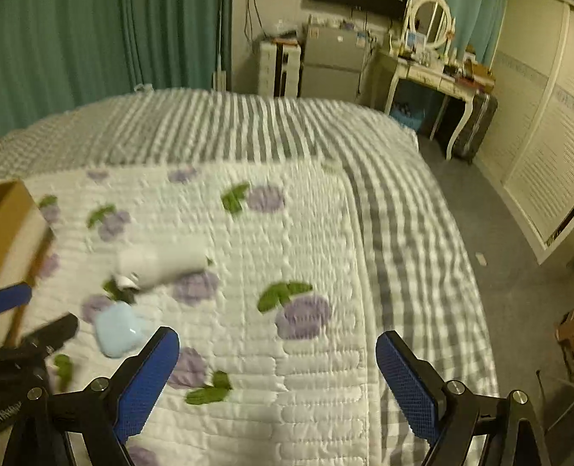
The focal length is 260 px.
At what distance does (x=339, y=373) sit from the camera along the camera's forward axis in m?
0.169

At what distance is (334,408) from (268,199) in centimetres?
22.5

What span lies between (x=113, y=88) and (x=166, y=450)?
227.6 centimetres

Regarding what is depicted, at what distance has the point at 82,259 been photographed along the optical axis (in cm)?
24.5

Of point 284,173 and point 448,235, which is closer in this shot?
point 448,235

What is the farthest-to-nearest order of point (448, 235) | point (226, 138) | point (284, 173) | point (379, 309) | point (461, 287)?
point (226, 138), point (284, 173), point (448, 235), point (461, 287), point (379, 309)

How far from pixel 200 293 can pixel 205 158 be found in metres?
0.195

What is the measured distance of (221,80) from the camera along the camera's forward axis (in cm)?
187.6

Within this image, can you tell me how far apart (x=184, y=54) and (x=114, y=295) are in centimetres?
218.9

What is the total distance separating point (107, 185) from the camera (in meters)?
0.300

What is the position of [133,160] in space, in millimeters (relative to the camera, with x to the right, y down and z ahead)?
(-219, -110, 320)

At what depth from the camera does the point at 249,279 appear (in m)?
0.248

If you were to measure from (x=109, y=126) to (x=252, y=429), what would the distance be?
51.4 cm

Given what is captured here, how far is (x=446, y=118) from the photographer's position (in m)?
1.868

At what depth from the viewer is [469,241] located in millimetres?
1262

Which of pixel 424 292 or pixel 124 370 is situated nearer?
pixel 124 370

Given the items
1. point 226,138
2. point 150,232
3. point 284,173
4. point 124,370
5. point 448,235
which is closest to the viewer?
point 124,370

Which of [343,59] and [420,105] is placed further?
[420,105]

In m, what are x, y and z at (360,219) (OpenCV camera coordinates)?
(0.076, -0.015, 0.264)

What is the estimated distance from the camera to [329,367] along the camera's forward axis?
0.570 ft

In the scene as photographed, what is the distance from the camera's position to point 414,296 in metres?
0.201

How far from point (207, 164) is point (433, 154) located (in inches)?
84.11

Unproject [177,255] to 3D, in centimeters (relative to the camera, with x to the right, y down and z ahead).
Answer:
(-10.7, 2.1, 23.9)
